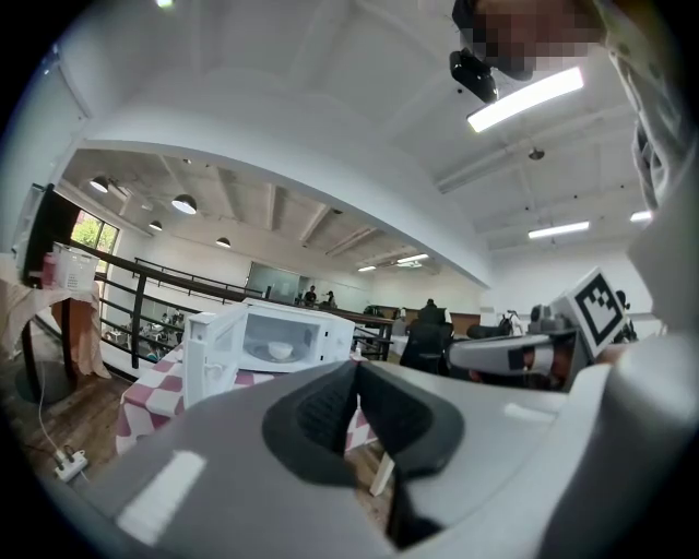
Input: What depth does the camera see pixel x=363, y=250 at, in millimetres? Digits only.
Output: 5558
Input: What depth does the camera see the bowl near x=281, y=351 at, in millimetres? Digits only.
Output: 585
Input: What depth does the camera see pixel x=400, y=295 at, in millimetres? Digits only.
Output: 5573
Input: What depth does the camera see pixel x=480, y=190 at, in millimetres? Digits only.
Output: 2388
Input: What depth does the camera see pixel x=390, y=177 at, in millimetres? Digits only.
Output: 2091
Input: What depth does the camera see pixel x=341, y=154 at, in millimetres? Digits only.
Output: 1713
